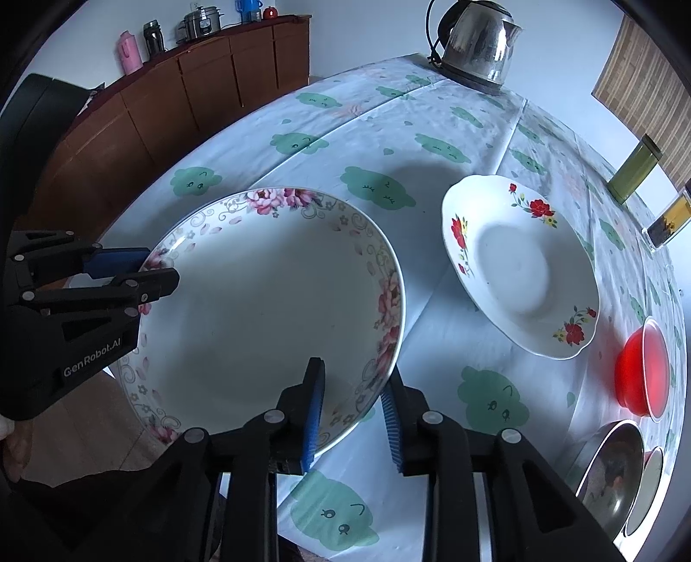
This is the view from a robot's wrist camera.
Range to the surface at (517, 229), in m? about 0.218 m
Range to the surface at (510, 364), in m? about 0.167 m
Range to the surface at (205, 97), in m? about 1.220 m
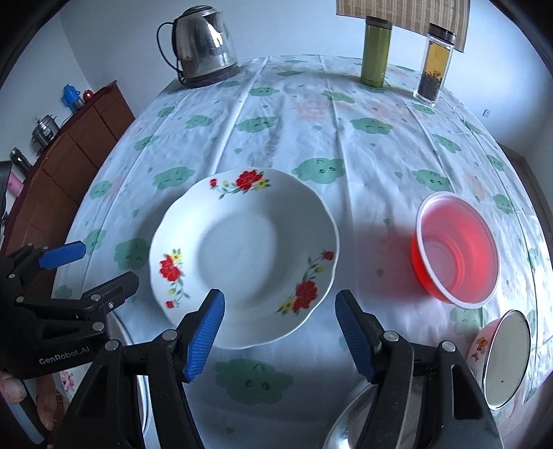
Range to the surface at (212, 272), in m? about 0.200 m
Range to the surface at (375, 226), in m? about 0.208 m
Range to the surface at (299, 349), in m? about 0.163 m
